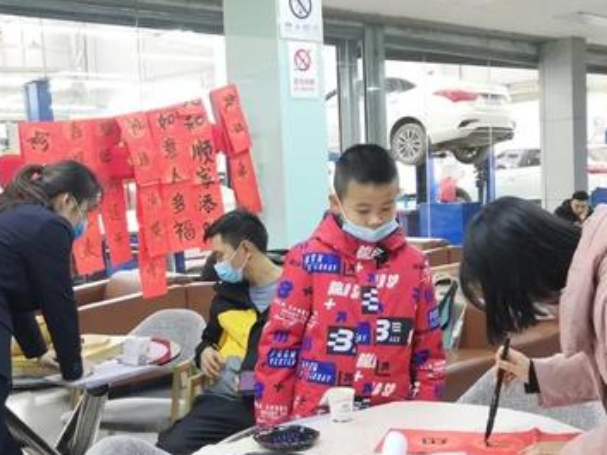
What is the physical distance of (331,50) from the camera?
26.3ft

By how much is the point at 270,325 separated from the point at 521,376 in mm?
744

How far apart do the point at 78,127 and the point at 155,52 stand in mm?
2139

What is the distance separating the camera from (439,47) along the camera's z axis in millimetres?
8857

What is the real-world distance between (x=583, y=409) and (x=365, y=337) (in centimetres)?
65

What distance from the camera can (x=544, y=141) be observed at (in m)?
10.1

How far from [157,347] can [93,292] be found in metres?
2.88

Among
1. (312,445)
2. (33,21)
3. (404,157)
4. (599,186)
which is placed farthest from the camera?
(599,186)

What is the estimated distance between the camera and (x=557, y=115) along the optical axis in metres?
9.93

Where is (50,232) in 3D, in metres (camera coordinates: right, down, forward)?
(-0.73, 0.02, 2.39)

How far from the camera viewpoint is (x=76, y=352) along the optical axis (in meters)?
2.61

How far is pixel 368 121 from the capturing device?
8.18 m

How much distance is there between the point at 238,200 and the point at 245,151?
0.95 feet

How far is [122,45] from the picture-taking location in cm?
639

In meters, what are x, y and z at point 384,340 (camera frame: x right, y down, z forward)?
(0.22, 0.31, 2.22)

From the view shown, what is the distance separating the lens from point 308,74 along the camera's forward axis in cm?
490

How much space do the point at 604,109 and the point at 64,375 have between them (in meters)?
9.63

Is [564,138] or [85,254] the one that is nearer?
[85,254]

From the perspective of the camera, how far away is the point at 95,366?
3.03m

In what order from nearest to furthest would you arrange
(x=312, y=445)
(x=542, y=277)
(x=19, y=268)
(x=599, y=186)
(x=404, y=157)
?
(x=542, y=277) < (x=312, y=445) < (x=19, y=268) < (x=404, y=157) < (x=599, y=186)

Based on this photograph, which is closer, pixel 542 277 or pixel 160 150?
pixel 542 277

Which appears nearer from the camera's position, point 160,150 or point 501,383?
point 501,383

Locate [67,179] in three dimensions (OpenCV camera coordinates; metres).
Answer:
(-0.74, -0.15, 2.60)
